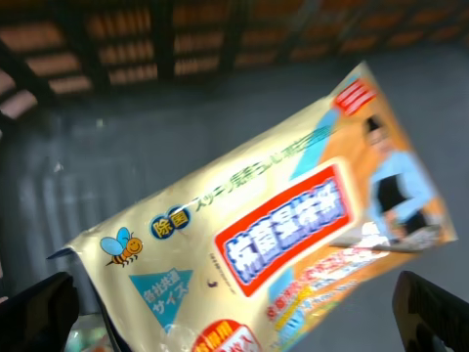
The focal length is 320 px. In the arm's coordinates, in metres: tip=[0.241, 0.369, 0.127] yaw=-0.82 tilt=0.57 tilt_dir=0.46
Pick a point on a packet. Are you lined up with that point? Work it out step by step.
Packet: pixel (226, 263)
Going straight down, the gripper lands at: (209, 254)
Gap right in the picture ≈ 0.009 m
Gap up in the picture ≈ -0.005 m
Picture right, in the arm's axes = (cos(yaw), sin(yaw)) = (cos(-0.82), sin(-0.82)) = (0.682, -0.731)
Picture up, in the arm's axes = (-sin(yaw), cos(yaw)) = (0.731, 0.682)
Move = gap right · picture right + gap up · picture up = 0.009 · (0.682, -0.731) + (-0.005) · (0.731, 0.682) = (0.002, -0.010) m
Goal = tip + move = (0.241, 0.369) + (0.002, -0.010) = (0.243, 0.359) m
Distance to move = √(0.002² + (-0.010)²) = 0.010 m
Lined up (within 0.02 m)? 0.010 < 0.02, so yes
